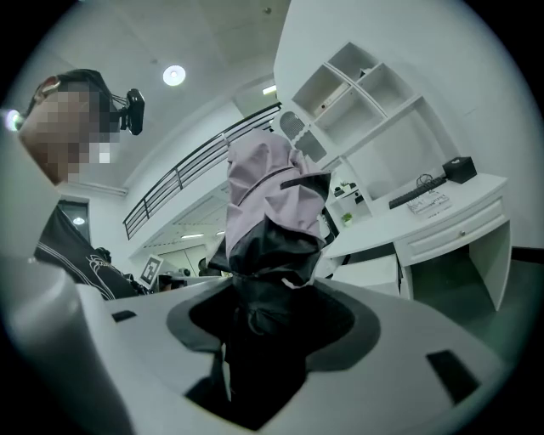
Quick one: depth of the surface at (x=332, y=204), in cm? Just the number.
97.9
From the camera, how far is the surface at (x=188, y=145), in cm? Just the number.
289.9
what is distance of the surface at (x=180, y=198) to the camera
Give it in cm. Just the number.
257.0
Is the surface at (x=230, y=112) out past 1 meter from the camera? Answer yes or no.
Yes.
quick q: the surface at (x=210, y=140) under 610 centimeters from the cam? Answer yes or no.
Yes.
